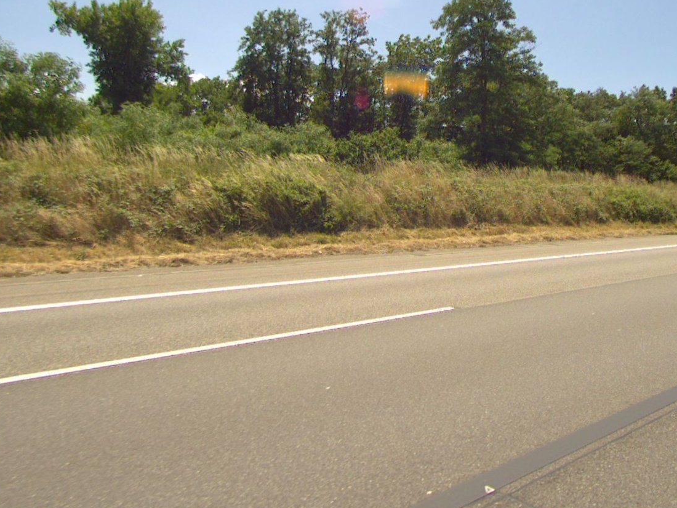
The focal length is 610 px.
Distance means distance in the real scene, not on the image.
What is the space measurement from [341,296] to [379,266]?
4655 mm

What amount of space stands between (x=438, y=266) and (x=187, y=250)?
6.25 metres

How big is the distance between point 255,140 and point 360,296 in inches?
1237

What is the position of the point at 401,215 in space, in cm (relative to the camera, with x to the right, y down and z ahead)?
(222, -131, 2121)

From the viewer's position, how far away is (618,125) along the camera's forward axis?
72081 millimetres

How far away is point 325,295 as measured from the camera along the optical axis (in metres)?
9.81

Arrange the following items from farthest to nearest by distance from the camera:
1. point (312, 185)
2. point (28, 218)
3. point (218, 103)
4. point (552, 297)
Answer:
1. point (218, 103)
2. point (312, 185)
3. point (28, 218)
4. point (552, 297)

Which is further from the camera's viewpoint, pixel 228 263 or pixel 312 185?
pixel 312 185

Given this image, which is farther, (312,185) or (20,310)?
(312,185)

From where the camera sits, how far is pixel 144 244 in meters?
15.4

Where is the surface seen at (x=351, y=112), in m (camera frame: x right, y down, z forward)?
(1.47, -14.66, 65.17)

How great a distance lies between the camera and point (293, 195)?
61.4ft

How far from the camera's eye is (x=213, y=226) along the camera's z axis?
1686cm

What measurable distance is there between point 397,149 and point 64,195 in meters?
22.5

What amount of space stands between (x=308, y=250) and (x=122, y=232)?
4.81 metres

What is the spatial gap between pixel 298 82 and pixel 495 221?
5512cm

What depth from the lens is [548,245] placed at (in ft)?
69.6

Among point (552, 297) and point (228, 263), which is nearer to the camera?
point (552, 297)

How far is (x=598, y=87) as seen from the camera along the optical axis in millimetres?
68958

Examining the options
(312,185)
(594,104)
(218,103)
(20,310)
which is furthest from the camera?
(218,103)

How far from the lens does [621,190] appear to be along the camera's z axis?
33.2 metres

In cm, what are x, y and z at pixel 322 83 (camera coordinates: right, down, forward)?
(-169, -1781, 6533)

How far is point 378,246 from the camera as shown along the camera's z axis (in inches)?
729
